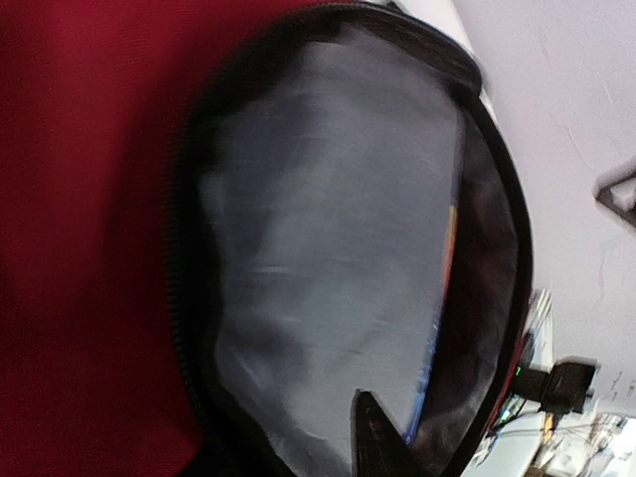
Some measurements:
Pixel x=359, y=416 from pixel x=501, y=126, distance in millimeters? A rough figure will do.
534
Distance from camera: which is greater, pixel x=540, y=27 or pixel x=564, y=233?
pixel x=564, y=233
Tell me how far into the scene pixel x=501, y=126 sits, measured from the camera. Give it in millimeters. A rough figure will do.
467
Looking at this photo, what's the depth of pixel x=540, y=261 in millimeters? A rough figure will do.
523
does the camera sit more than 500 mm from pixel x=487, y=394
No
